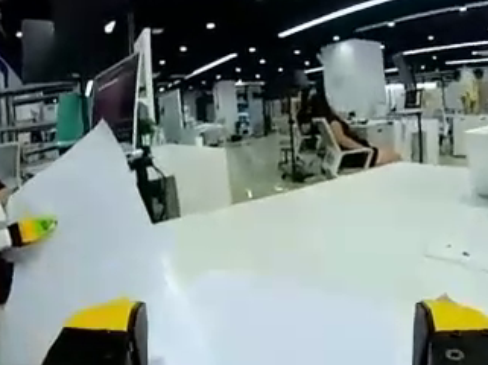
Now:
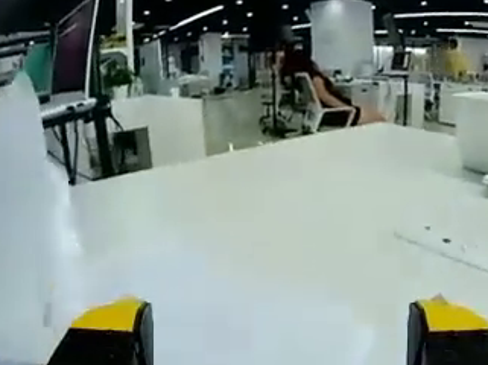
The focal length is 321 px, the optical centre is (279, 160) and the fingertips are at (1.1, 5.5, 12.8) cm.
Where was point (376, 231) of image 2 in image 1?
[399, 253]
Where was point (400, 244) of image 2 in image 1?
[422, 261]
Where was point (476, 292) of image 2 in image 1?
out of view
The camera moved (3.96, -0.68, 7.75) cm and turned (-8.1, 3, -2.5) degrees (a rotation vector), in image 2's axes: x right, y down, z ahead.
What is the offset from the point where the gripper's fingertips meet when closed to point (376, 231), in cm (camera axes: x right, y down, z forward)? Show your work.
Same point in image 1: (399, 253)
Lens distortion: too large to triangulate
Estimated depth ≈ 35.4 cm
Right of the camera ≈ 11.3 cm
Down from the camera ≈ 8.3 cm
From the fingertips = (right, down, depth) - fingertips = (11.3, 8.3, 35.4) - (1.1, 5.5, 12.8) = (10.2, 2.8, 22.6) cm
Would closing now pinch that exact spot? no
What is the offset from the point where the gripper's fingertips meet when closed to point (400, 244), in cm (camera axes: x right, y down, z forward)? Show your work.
Same point in image 1: (422, 261)
Lens distortion: too large to triangulate
Estimated depth ≈ 32.2 cm
Right of the camera ≈ 13.2 cm
Down from the camera ≈ 9.1 cm
From the fingertips = (right, down, depth) - fingertips = (13.2, 9.1, 32.2) - (1.1, 5.5, 12.8) = (12.1, 3.6, 19.4) cm
Would closing now pinch that exact spot? no
